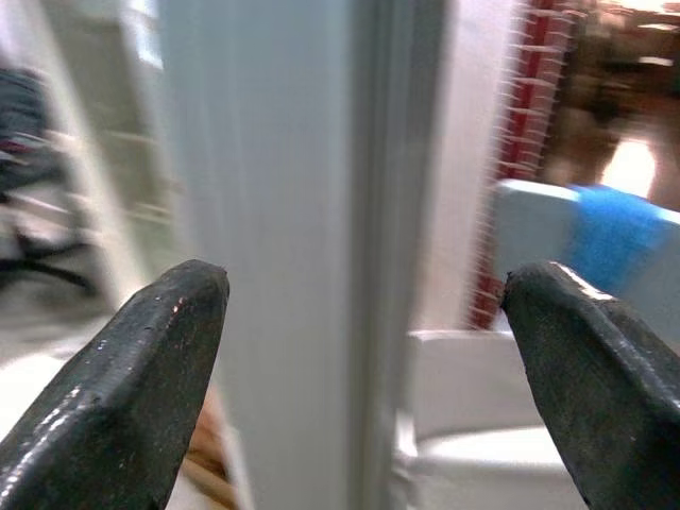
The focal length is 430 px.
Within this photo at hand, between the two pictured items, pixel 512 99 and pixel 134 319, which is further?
pixel 512 99

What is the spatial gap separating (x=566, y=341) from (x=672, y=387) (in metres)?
0.018

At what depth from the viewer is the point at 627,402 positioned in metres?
0.062

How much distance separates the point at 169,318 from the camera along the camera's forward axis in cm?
7.0

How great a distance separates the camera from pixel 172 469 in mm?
71

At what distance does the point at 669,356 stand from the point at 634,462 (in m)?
0.016

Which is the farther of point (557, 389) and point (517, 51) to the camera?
point (517, 51)

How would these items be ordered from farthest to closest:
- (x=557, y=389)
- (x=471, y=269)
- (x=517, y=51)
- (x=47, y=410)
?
(x=471, y=269) → (x=517, y=51) → (x=557, y=389) → (x=47, y=410)

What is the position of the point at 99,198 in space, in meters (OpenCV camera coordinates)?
(-0.478, -0.104, 0.849)

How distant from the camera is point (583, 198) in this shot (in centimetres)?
58.6

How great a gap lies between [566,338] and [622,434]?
0.66 inches

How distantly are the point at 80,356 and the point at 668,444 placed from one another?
82 millimetres

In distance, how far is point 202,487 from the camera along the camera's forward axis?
86.4 centimetres

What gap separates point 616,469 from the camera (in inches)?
2.59

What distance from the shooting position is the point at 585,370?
0.070 metres

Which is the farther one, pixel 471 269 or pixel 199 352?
pixel 471 269

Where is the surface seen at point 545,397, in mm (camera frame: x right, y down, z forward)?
(40, 29, 83)

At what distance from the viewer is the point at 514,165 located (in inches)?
31.81

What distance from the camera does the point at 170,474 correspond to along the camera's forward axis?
0.071 meters

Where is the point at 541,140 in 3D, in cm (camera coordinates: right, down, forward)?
(36.5, -19.8, 76.7)

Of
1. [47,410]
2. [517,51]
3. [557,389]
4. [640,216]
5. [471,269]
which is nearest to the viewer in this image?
[47,410]
